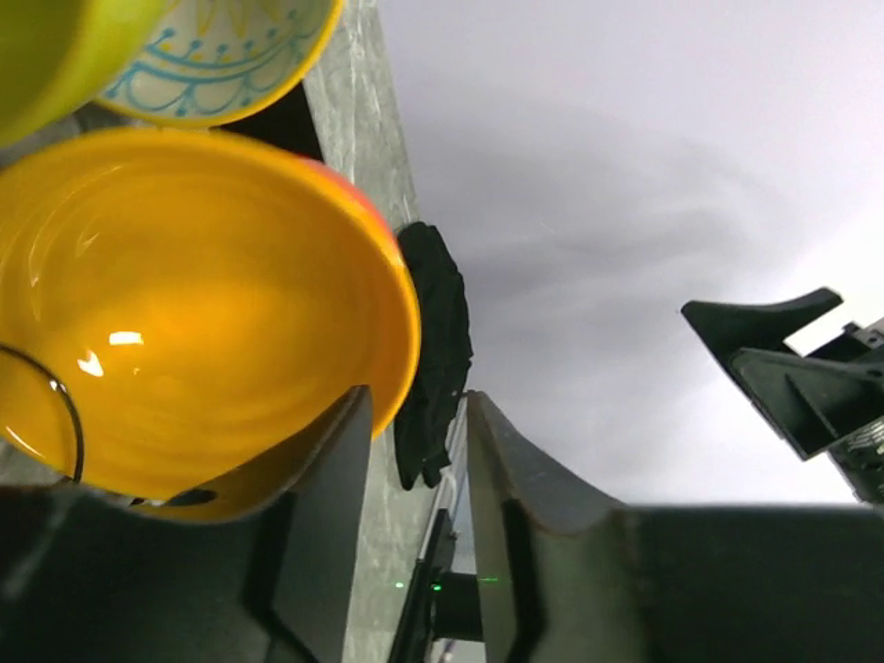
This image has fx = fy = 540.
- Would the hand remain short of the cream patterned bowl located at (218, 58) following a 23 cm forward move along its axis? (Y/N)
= N
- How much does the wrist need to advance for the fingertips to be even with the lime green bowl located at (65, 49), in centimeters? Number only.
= 1.5
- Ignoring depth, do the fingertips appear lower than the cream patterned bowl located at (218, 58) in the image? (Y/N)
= Y
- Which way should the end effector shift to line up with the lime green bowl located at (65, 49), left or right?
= left
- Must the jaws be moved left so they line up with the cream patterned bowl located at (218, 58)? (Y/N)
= Y
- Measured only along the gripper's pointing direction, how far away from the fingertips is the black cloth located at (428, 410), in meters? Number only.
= 0.207
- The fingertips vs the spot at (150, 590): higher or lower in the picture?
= higher
